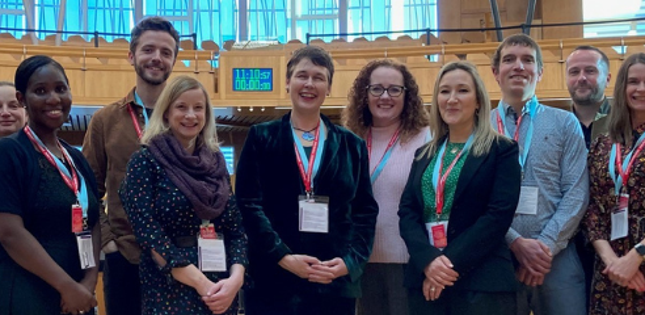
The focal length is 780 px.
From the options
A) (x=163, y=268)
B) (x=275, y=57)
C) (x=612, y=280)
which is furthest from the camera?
(x=275, y=57)

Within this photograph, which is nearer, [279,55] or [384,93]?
[384,93]

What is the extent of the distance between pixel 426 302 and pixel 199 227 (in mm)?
687

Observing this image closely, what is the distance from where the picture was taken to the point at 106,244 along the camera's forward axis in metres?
2.30

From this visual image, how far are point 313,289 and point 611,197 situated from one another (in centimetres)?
101

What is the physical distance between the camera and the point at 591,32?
1160cm

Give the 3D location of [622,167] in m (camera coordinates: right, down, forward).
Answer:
(0.94, 0.03, 2.52)

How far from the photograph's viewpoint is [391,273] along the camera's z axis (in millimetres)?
2492

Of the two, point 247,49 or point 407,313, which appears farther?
point 247,49

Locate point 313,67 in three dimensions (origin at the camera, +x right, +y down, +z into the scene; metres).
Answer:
(-0.03, -0.27, 2.35)

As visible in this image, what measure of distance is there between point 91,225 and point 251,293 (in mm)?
502

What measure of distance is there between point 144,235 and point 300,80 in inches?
26.9

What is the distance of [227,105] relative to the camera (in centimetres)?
1016

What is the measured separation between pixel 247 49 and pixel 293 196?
861 cm

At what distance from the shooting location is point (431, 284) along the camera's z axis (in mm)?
2193

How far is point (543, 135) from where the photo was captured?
2592 mm

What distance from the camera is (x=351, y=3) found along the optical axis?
14.0 m

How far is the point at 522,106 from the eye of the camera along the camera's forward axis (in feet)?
8.83

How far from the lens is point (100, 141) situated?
242 centimetres

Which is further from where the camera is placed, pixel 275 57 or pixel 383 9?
pixel 383 9

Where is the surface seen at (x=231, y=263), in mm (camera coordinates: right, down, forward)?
(-251, 291, 2124)

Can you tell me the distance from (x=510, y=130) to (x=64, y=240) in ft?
4.91

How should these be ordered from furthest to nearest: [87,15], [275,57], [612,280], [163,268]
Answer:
[87,15] > [275,57] > [612,280] > [163,268]
